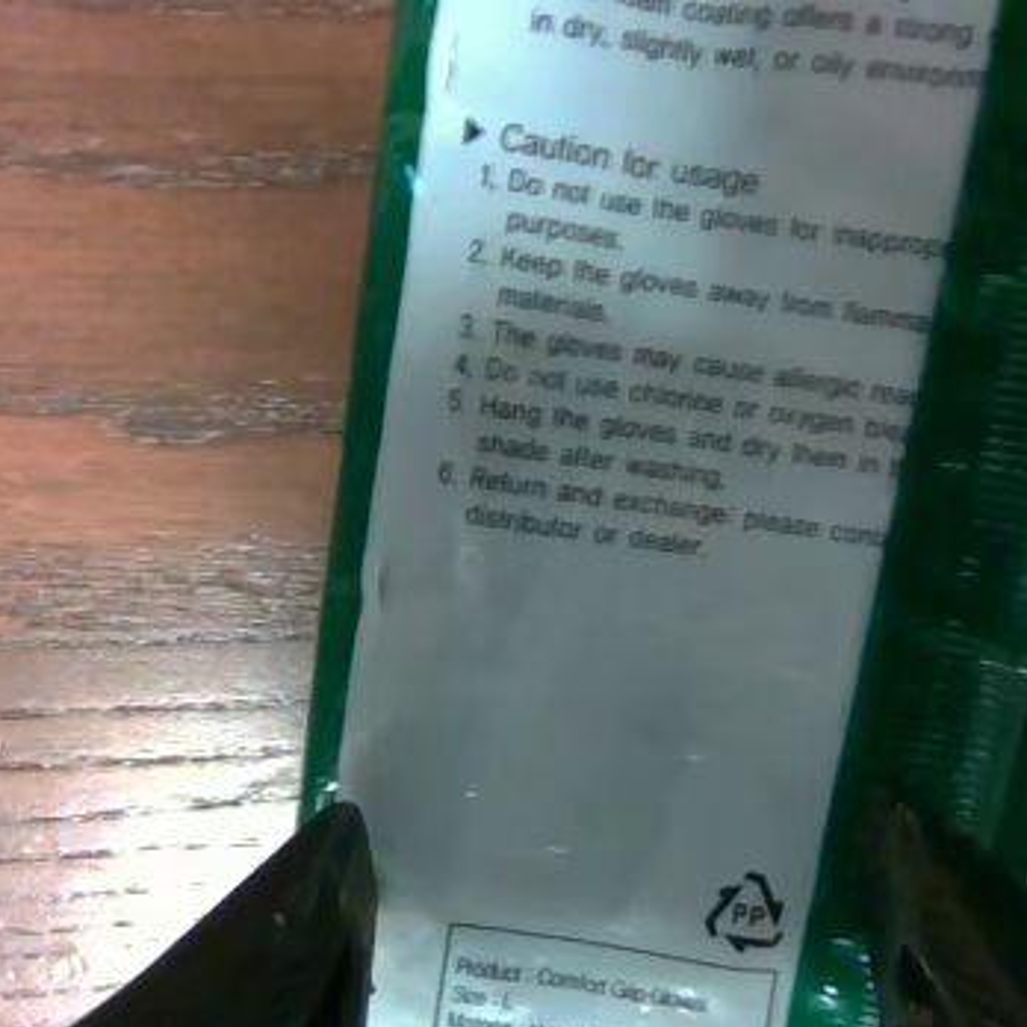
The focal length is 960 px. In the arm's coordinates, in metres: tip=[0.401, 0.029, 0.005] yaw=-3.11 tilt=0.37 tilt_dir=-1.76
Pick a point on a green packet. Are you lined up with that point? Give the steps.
Green packet: pixel (633, 594)
Where the gripper would land: (590, 877)
Gap right in the image ≈ 0.004 m
Gap up in the image ≈ 0.029 m
Image right, in the arm's axes = (cos(yaw), sin(yaw)) = (cos(-3.11), sin(-3.11)) = (-1.000, -0.032)
Image up, in the arm's axes = (-sin(yaw), cos(yaw)) = (0.032, -1.000)
Move = gap right × image right + gap up × image up = 0.004 × (-1.000, -0.032) + 0.029 × (0.032, -1.000) = (-0.003, -0.029) m
Goal = tip + move = (0.401, 0.029) + (-0.003, -0.029) = (0.398, 0.000) m
Distance to move = √((-0.003)² + (-0.029)²) = 0.029 m
Lined up (within 0.02 m)? 0.029 ≥ 0.02, so no
